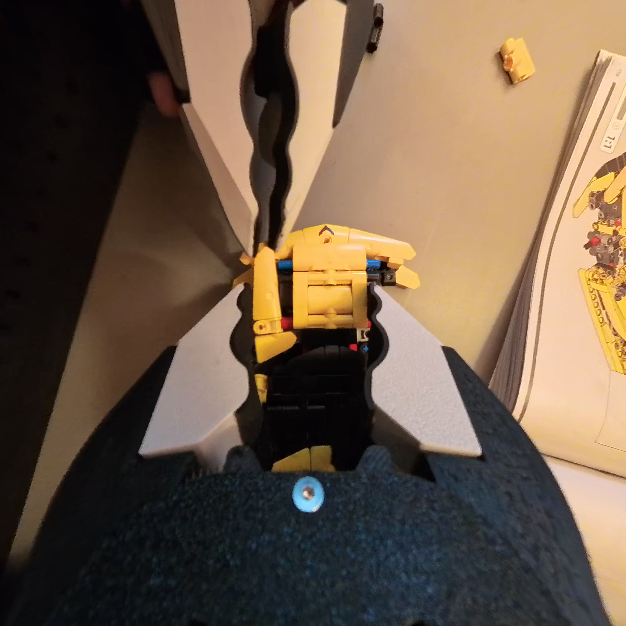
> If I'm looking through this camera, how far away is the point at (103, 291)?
Approx. 182 millimeters
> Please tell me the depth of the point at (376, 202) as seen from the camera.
Approx. 180 millimeters
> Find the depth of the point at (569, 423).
Approx. 159 millimeters
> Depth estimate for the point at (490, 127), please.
Approx. 177 millimeters
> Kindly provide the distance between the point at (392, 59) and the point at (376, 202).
Approx. 94 millimeters
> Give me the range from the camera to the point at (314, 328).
Approx. 147 millimeters
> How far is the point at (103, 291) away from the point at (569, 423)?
Approx. 312 millimeters
